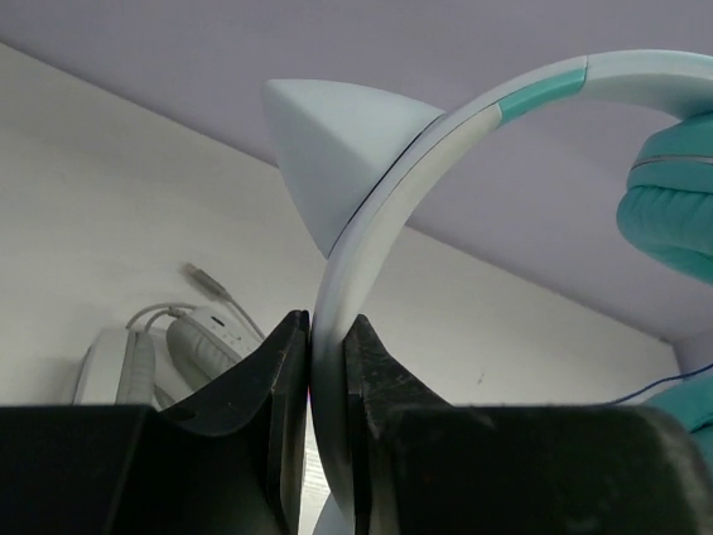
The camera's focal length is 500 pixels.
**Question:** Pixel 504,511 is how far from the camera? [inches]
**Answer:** 1.2 inches.

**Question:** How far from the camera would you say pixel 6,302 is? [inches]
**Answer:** 15.7 inches.

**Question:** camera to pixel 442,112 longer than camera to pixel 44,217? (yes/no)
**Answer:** No.

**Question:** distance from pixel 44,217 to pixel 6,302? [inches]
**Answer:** 3.5 inches.

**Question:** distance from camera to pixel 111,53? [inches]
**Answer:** 20.1 inches.

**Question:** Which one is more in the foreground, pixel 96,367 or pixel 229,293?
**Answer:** Pixel 96,367.

